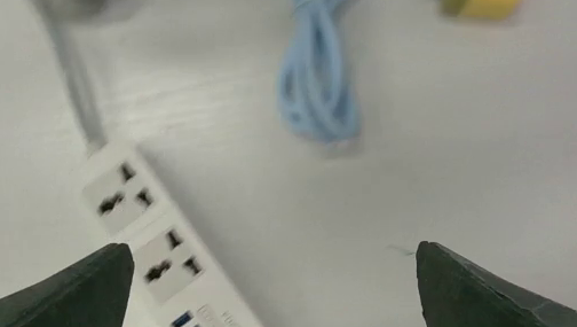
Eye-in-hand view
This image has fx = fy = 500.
In camera coordinates, pixel column 160, row 83 has a depth of 335 mm.
The distance between the lens and pixel column 471, row 139 is 334 mm.
The camera is separated from pixel column 30, row 118 by 329 mm.
The actual distance between pixel column 160, row 83 and pixel column 300, row 201 is close to 123 mm.
Pixel column 292, row 115 lies at roughly 323 mm from the camera.
